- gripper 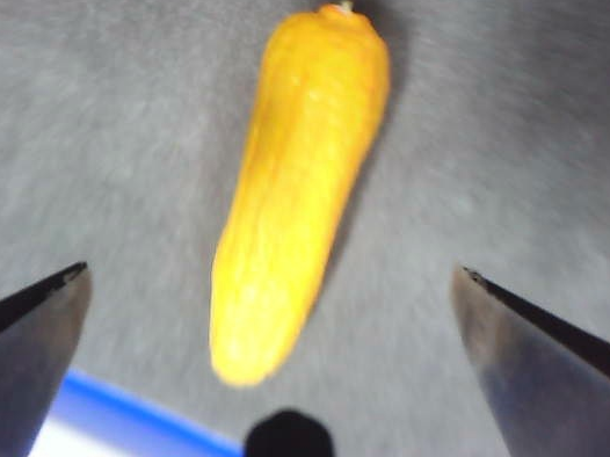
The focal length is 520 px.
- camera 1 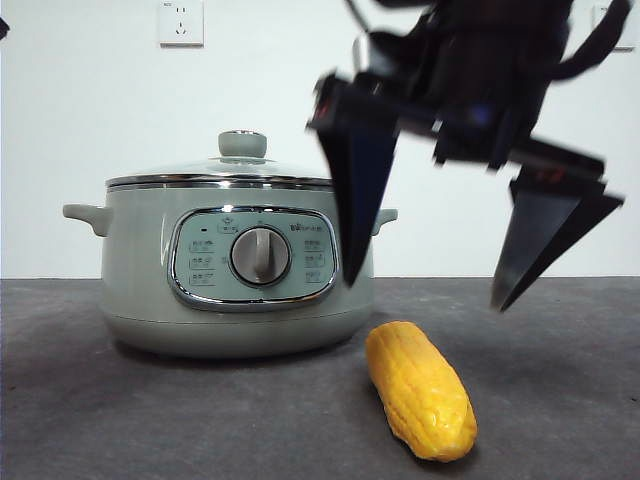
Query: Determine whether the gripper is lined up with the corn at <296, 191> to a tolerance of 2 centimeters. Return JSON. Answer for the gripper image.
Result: {"result": true}
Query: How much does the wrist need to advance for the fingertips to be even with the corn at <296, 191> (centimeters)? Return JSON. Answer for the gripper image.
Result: {"result_cm": 3.8}
